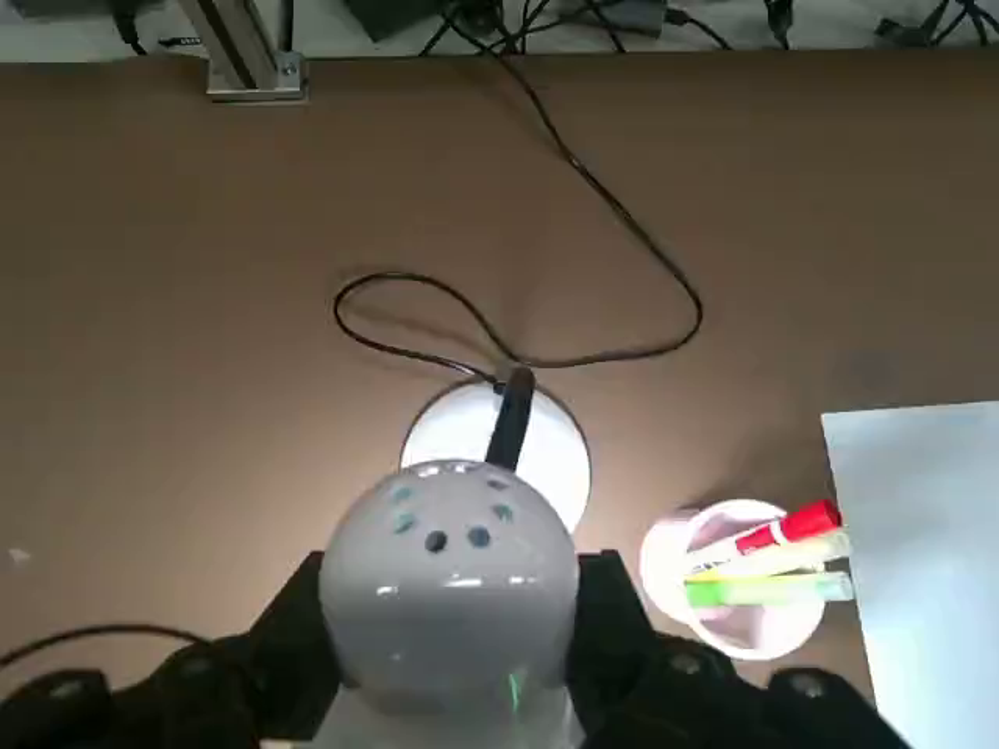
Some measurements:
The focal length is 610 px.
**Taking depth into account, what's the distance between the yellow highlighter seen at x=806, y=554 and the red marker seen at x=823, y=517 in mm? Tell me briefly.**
Roughly 29 millimeters in a straight line.

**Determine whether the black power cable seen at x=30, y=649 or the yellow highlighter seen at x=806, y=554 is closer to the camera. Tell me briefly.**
The yellow highlighter is closer.

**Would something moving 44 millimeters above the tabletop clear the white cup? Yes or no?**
No

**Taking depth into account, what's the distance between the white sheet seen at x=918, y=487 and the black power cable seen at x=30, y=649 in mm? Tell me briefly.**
About 654 millimeters apart.

